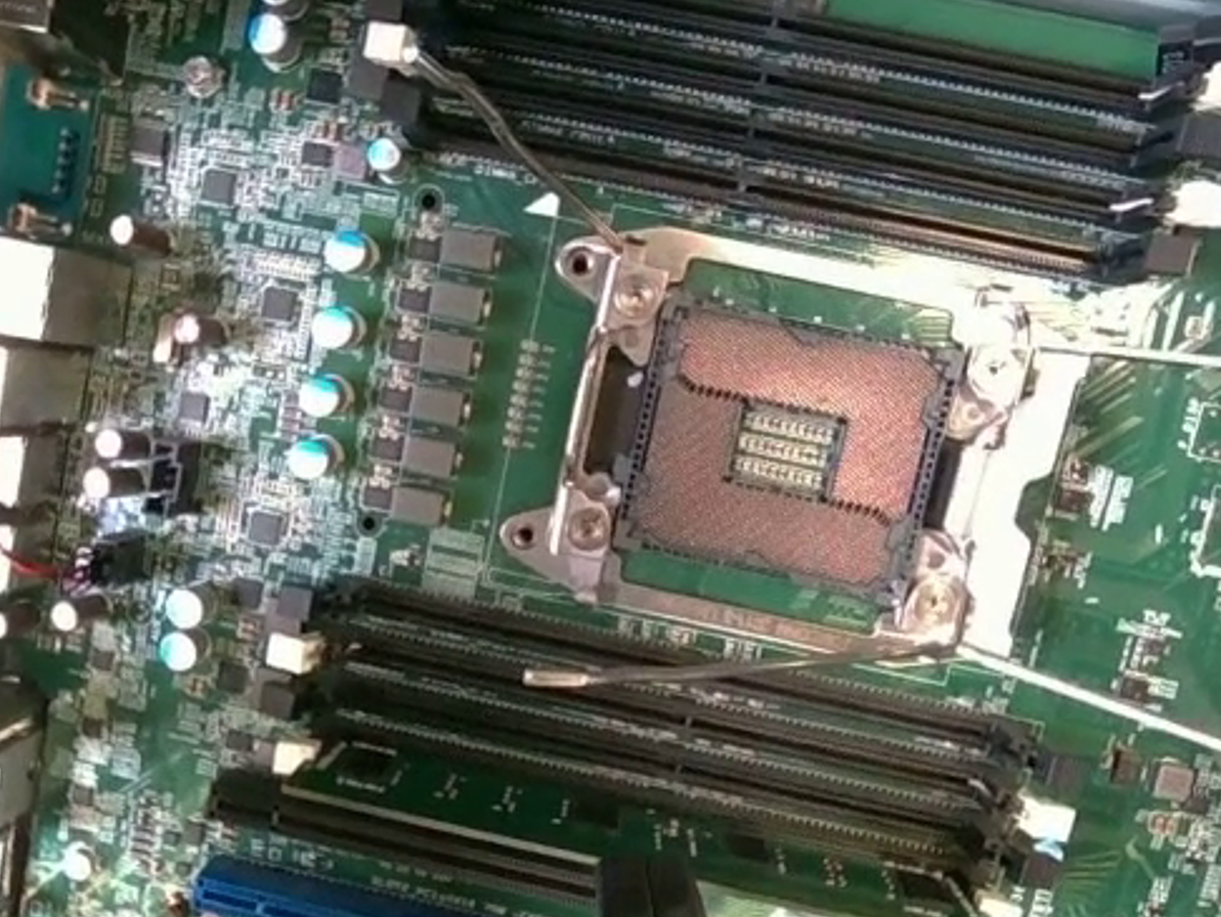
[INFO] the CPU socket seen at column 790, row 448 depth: 19.8 centimetres.
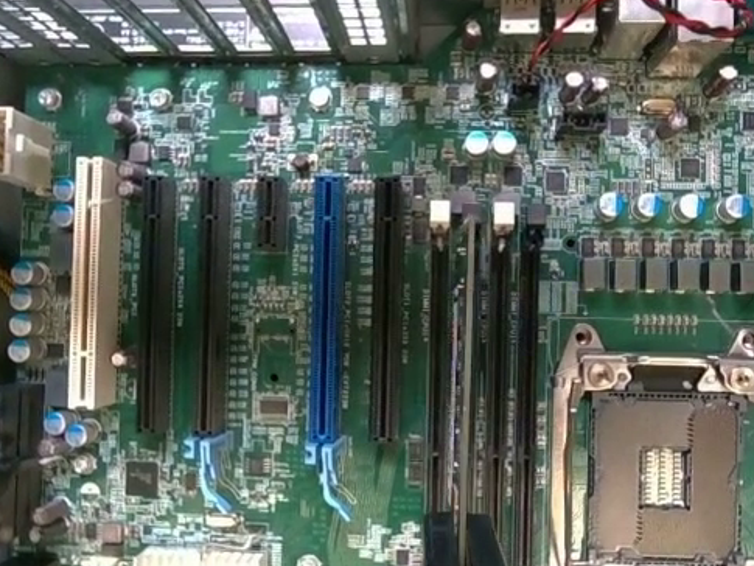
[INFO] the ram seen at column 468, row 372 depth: 20.9 centimetres.
